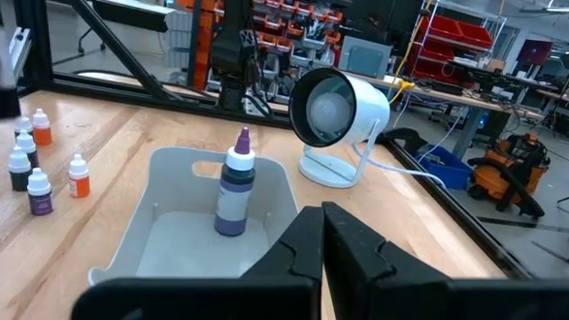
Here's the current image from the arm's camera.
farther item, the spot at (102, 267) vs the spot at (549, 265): the spot at (549, 265)
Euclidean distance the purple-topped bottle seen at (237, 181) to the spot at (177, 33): 2.51 m
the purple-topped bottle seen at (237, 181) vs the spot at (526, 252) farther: the spot at (526, 252)
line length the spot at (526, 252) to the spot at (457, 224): 2.12 m
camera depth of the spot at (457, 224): 0.47 m
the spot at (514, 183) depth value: 2.34 m
